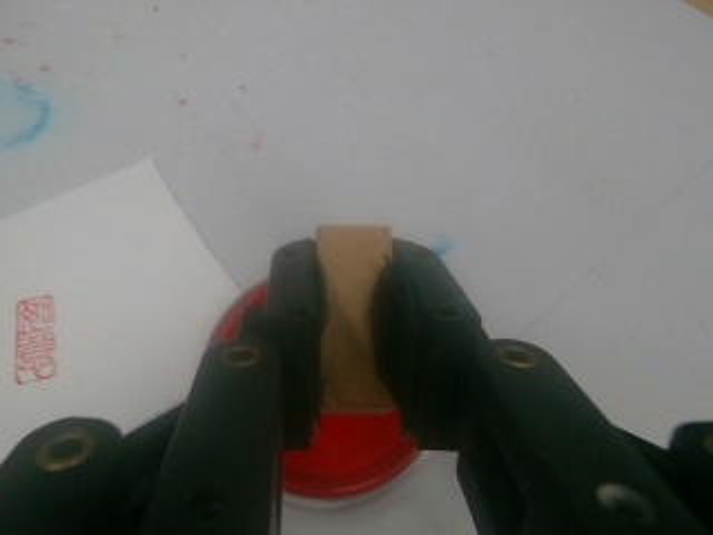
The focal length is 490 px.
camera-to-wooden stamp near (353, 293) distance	9.9 centimetres
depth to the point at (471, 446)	7.5 centimetres
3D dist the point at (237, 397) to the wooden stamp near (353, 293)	4.1 centimetres
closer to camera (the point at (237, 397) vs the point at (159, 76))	the point at (237, 397)
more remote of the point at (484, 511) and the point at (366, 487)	the point at (366, 487)
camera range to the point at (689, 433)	6.6 centimetres
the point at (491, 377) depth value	7.1 centimetres
